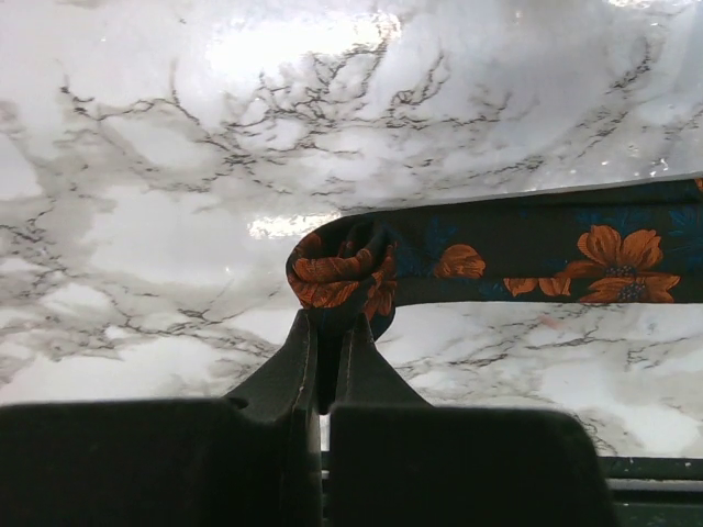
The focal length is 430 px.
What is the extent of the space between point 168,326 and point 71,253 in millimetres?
64

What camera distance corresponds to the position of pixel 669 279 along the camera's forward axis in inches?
7.49

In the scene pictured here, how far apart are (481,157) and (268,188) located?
98 mm

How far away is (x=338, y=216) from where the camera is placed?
20.6 cm

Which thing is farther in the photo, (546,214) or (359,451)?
(546,214)

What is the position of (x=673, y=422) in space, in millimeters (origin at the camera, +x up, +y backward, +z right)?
(-84, -232, 174)

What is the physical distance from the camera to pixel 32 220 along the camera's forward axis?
226mm

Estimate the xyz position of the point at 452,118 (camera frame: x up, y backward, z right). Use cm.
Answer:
(6.4, -18.2, 4.1)

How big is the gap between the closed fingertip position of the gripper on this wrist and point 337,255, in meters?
0.024

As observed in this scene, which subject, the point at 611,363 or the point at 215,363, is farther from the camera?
the point at 215,363

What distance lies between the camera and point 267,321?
23.4 cm

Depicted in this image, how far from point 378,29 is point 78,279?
0.670ft

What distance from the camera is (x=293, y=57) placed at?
17.9 centimetres

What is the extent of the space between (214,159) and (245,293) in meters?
0.071

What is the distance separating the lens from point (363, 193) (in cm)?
20.0

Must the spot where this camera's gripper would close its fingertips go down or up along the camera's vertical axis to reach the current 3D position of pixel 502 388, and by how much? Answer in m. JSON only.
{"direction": "down", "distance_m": 0.047}

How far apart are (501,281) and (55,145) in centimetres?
22.5

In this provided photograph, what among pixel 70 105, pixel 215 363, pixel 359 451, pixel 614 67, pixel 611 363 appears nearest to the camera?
pixel 359 451

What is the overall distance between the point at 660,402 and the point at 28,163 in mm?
350

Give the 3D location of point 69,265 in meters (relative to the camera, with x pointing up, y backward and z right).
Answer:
(0.002, -0.235, -0.157)

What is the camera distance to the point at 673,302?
198 millimetres

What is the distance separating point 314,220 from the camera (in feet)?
0.682

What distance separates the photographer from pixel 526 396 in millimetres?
236

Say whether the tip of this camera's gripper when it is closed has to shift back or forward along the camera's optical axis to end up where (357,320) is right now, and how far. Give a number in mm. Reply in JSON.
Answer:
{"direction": "back", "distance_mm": 20}

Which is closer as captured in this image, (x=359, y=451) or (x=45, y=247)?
(x=359, y=451)

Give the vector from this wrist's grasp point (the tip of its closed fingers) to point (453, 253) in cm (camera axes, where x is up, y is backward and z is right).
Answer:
(2.6, -4.7, 5.1)

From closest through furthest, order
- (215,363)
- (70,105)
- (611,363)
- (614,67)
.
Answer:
(614,67), (70,105), (611,363), (215,363)
